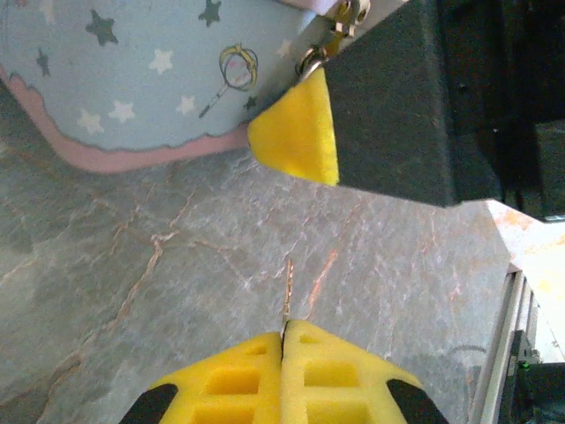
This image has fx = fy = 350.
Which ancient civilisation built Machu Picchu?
The Inca
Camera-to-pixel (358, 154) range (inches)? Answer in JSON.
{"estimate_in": 4.1}
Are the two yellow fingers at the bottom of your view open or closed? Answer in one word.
Closed
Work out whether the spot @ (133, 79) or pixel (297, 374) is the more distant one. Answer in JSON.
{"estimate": "spot @ (133, 79)"}
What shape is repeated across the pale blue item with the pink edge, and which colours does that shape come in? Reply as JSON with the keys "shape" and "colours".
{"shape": "star", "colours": ["white", "grey"]}
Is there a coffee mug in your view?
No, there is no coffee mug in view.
